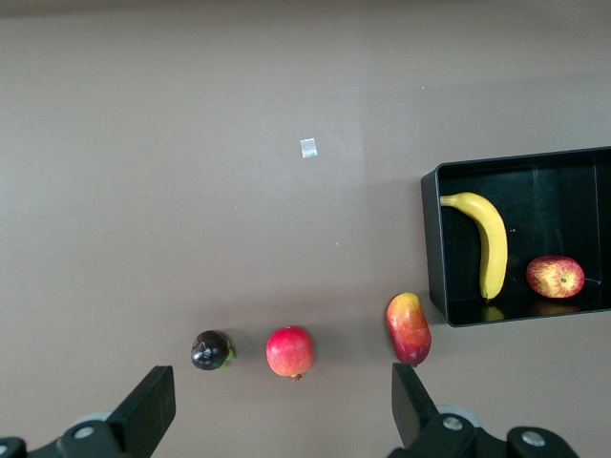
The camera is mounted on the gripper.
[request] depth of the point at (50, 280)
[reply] 630 millimeters.
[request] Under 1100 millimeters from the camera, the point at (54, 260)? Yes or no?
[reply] Yes.
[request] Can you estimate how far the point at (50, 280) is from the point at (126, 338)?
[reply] 164 millimeters.
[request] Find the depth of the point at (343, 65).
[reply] 609 millimeters.
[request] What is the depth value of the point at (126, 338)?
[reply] 638 millimeters.
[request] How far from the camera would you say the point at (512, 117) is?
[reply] 619 millimeters.
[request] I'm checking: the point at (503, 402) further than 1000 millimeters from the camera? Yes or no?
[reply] No.
